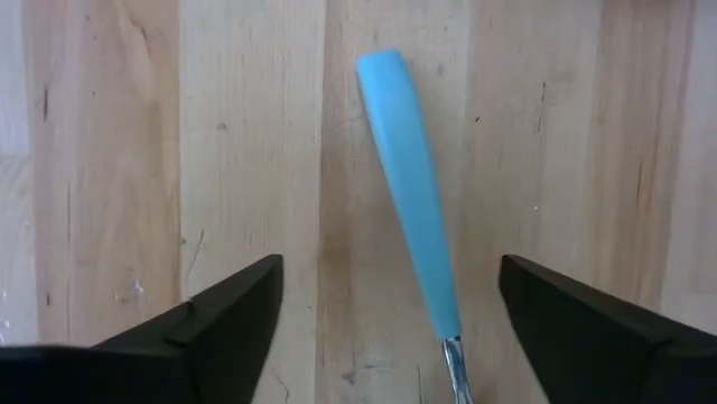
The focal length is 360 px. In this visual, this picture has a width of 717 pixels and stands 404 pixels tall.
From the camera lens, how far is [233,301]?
0.074 metres

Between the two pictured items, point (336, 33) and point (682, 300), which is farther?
point (682, 300)

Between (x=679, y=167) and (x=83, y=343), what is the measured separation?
20.7cm

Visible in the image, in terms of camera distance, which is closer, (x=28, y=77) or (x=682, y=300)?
(x=28, y=77)

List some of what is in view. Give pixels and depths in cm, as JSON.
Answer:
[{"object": "blue-handled utensil", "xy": [413, 213], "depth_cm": 10.4}]

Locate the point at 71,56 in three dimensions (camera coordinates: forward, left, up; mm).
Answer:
(105, 85, 43)

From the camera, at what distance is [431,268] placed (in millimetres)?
105

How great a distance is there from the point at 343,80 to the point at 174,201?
64 millimetres

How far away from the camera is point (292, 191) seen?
0.114 metres

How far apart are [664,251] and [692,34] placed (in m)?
0.074

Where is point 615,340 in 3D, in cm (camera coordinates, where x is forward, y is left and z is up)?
(6.5, -4.6, -2.4)

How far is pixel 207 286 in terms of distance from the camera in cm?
11.5

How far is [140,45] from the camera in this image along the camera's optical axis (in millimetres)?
106

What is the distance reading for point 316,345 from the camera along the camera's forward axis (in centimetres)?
12.0

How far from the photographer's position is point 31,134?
0.106 m

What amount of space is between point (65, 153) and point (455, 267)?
0.126 m

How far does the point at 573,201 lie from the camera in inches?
4.83
